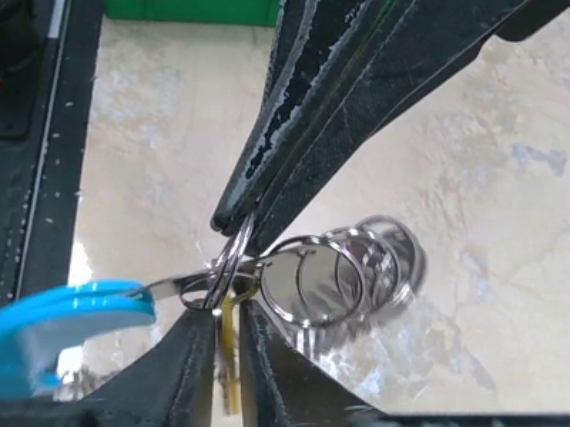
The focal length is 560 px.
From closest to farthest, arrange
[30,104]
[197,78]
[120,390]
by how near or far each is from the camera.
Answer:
[120,390] < [30,104] < [197,78]

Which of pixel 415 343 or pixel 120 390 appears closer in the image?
pixel 120 390

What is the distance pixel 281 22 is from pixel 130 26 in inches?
19.88

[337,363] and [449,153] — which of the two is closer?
[337,363]

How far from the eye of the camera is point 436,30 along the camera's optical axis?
0.09 meters

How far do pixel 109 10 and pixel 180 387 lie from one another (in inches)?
22.36

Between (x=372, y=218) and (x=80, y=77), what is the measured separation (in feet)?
1.03

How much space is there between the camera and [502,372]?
45.7cm

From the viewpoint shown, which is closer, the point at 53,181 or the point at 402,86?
the point at 402,86

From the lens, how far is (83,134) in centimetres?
50.8

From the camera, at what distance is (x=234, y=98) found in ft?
1.82

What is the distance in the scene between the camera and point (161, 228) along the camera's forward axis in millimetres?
472

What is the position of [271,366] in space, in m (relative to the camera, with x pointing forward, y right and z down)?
(0.095, -0.002, 0.026)

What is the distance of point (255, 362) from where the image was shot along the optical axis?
0.321 feet

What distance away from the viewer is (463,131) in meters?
0.58

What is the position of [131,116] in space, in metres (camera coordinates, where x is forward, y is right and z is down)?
(0.525, -0.146, -0.092)

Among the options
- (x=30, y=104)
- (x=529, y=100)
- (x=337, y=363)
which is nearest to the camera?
(x=337, y=363)

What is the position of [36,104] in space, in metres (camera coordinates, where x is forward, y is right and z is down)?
(0.514, -0.235, -0.103)

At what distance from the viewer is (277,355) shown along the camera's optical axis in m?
0.10

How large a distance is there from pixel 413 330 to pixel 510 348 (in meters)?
0.08

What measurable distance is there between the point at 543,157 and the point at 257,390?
1.845ft

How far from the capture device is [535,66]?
0.65 meters
